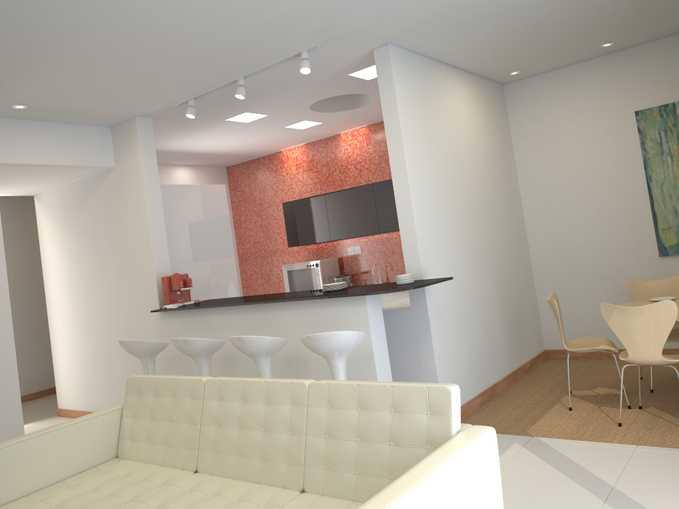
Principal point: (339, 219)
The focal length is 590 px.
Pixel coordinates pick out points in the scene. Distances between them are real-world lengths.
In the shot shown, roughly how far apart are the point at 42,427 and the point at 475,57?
247 inches

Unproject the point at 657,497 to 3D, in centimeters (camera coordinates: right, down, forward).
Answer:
(170, 148, 313)

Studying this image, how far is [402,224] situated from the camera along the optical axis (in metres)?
4.87

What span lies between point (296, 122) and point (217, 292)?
90.3 inches

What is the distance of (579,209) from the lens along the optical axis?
6.40 m

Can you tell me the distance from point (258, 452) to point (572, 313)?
15.2 ft

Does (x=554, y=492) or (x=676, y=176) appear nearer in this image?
(x=554, y=492)

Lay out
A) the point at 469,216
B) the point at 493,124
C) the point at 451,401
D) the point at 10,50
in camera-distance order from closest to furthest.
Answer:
1. the point at 451,401
2. the point at 10,50
3. the point at 469,216
4. the point at 493,124

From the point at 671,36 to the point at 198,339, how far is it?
5.33 m

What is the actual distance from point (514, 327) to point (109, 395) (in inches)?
177

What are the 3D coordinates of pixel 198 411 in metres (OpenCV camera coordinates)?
(-0.79, 1.08, 3.31)

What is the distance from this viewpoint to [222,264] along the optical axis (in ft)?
22.5

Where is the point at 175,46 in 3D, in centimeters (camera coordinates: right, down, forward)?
(-121, -128, 432)

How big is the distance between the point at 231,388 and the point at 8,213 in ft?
23.3

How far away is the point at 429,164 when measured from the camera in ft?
16.9

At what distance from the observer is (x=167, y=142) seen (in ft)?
24.4

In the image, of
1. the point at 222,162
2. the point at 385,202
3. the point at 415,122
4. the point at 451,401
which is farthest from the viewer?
the point at 222,162

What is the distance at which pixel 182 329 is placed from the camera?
5.70 m

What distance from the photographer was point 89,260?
6.67 metres

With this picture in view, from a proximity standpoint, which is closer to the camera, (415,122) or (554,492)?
(554,492)

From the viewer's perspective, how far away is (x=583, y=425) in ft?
14.3

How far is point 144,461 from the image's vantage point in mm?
3500

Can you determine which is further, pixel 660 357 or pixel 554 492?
pixel 660 357
